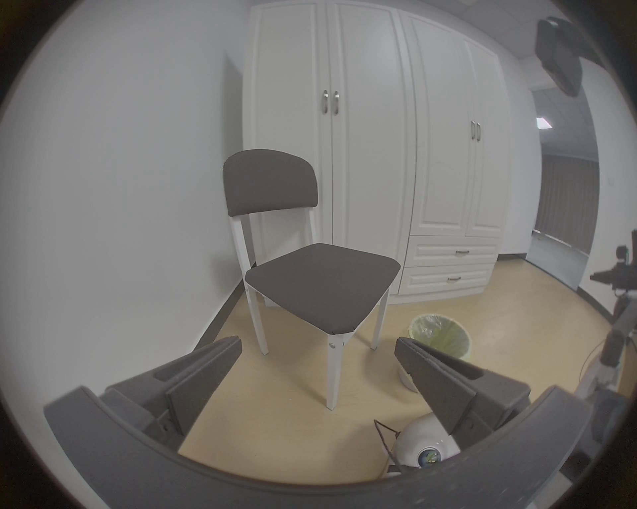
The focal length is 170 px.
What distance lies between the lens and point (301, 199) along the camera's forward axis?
2.067ft

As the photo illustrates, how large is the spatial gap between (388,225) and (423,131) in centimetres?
49.8

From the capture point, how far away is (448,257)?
0.87 meters

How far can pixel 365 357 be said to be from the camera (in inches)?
26.49

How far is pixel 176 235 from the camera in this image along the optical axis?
0.55 m

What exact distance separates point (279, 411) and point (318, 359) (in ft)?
0.90

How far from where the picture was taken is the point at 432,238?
82.9 centimetres

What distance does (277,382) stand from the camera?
563 mm

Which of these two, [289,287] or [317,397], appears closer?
[289,287]

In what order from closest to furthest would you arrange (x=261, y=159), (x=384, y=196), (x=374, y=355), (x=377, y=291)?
(x=377, y=291), (x=261, y=159), (x=374, y=355), (x=384, y=196)

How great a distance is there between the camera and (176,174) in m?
0.52

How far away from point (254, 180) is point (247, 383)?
0.73 m

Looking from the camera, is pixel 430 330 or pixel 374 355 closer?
pixel 430 330

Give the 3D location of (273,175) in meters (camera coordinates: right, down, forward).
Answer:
(-0.147, -0.264, 0.524)

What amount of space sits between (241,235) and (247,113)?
1.928ft

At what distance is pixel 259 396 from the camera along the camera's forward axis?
502 millimetres

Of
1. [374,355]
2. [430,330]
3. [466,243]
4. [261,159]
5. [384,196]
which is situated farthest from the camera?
[466,243]

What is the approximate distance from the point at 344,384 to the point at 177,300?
0.72 meters

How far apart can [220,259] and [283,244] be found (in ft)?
1.24

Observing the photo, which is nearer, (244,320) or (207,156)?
(207,156)

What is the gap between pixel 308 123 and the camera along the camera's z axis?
2.054ft

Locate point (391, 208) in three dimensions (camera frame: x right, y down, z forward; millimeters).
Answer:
(350, -227, 771)

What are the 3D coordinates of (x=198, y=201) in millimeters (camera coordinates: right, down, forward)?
(-549, -249, 672)
